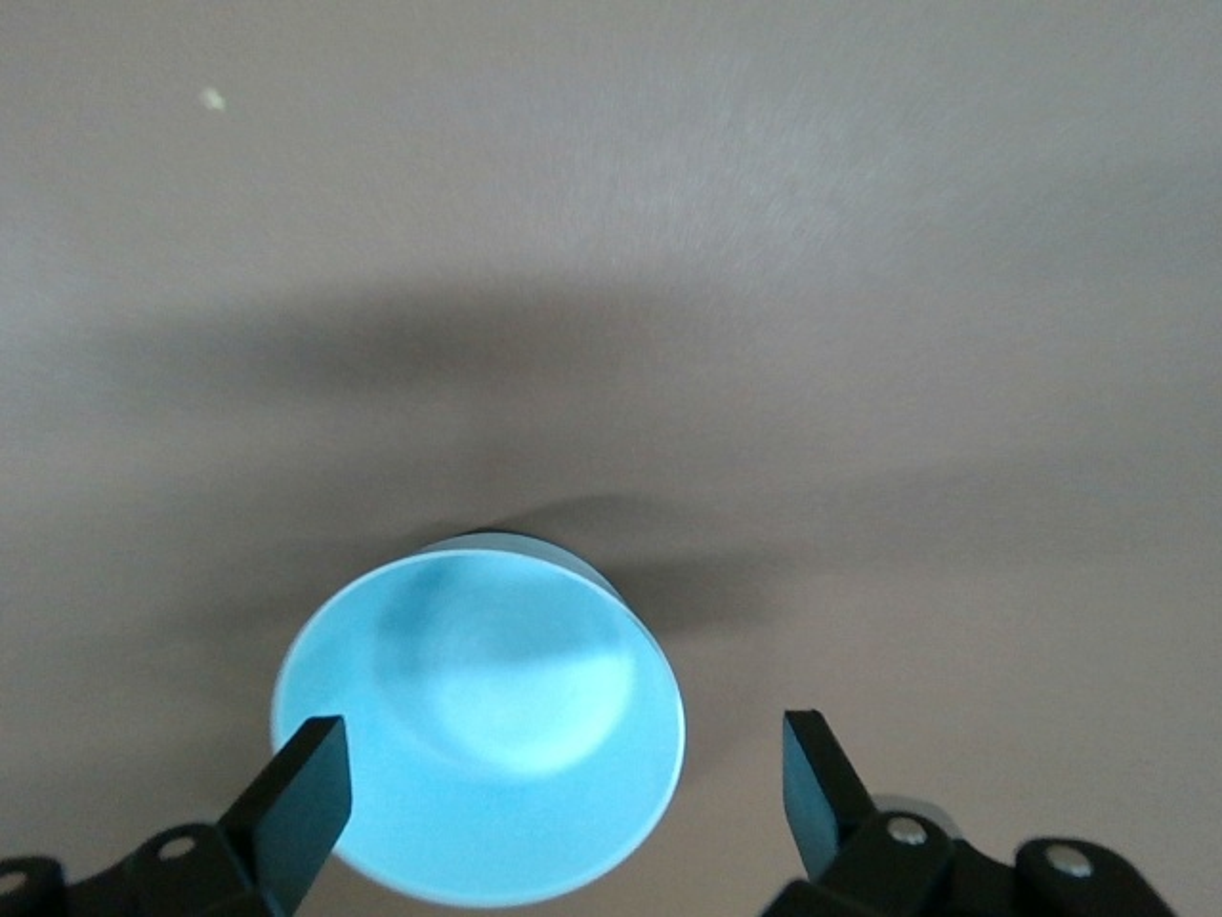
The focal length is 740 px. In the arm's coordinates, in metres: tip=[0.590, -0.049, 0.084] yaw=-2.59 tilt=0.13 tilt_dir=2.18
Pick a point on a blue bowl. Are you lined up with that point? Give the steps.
Blue bowl: at (506, 702)
Spot straight below the gripper: (579, 569)
Error right in the picture: about -0.027 m
Error up in the picture: about -0.049 m
Picture right, in the arm's axes = (cos(yaw), sin(yaw)) = (cos(-2.59), sin(-2.59)) = (-0.852, -0.524)
Picture up, in the arm's axes = (-sin(yaw), cos(yaw)) = (0.524, -0.852)
Move = error right * picture right + error up * picture up = -0.027 * (-0.852, -0.524) + (-0.049) * (0.524, -0.852) = (-0.003, 0.056) m
Goal = tip + move = (0.590, -0.049) + (-0.003, 0.056) = (0.587, 0.007) m
Distance to move = sqrt((-0.003)^2 + 0.056^2) = 0.056 m
Lined up (within 0.02 m)? 0.056 >= 0.02, so no
